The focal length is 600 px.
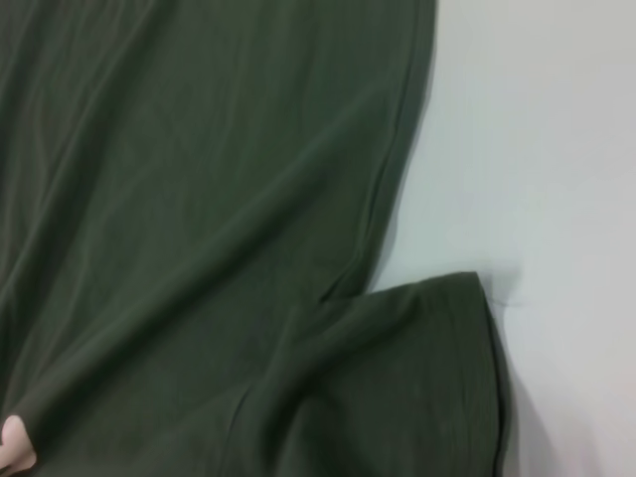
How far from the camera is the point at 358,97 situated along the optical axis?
0.979 ft

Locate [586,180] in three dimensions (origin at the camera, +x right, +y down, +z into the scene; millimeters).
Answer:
(101, -23, 234)

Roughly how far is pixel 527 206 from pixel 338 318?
0.290 feet

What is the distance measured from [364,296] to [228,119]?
0.489 ft

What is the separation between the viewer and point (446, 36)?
290mm

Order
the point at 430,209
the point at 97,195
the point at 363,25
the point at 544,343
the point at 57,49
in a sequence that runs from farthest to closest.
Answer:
the point at 57,49, the point at 97,195, the point at 363,25, the point at 430,209, the point at 544,343

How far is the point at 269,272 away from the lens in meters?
0.287

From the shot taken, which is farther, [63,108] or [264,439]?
[63,108]

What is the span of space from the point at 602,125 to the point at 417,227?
0.082 meters

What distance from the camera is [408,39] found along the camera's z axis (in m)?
0.298

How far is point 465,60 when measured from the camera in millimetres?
280

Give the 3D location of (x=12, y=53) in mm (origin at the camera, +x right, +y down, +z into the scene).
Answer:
(-253, -152, 493)

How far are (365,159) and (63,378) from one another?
0.190 meters

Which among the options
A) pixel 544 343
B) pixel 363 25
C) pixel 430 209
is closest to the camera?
pixel 544 343

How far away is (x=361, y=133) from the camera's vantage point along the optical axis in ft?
0.947

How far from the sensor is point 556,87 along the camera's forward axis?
9.95 inches

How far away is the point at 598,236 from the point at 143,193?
24.6 centimetres

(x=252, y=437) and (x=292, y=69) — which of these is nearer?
(x=252, y=437)

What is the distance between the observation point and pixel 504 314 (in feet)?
0.761

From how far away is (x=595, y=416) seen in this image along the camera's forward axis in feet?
0.674

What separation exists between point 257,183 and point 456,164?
10.4 cm

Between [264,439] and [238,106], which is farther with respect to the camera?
[238,106]

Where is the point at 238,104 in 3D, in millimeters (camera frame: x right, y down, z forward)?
(-49, -77, 341)
